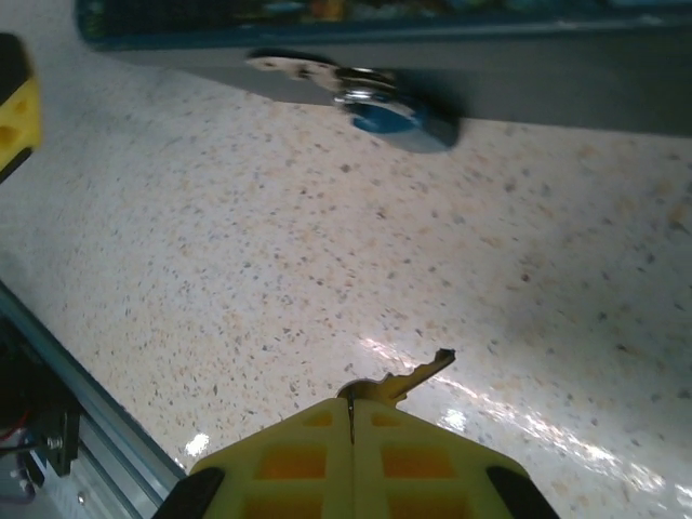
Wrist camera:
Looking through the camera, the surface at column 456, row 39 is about 5.8 cm away.
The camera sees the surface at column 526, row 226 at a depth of 12.4 cm.
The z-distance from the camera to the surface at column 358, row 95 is 10.4 cm.
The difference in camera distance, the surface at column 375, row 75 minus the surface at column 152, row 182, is -15.0 cm.
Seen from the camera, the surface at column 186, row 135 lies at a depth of 22.5 cm.
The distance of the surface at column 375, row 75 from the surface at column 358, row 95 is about 0.8 cm.
